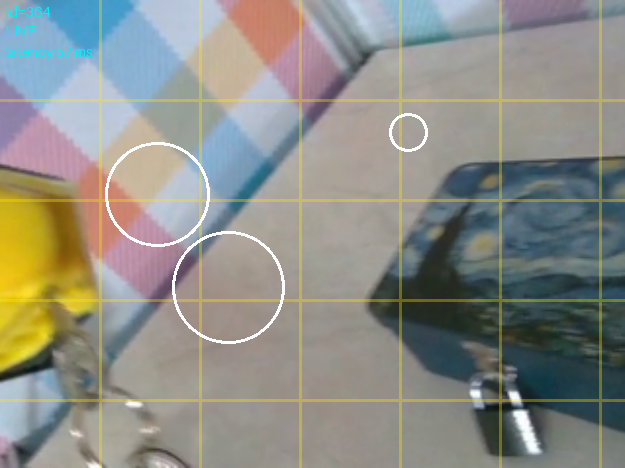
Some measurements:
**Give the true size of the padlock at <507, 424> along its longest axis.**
Approximately 4.9cm.

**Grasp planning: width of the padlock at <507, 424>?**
Approximately 2.9cm.

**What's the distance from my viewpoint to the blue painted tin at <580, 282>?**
Approximately 29.5cm.

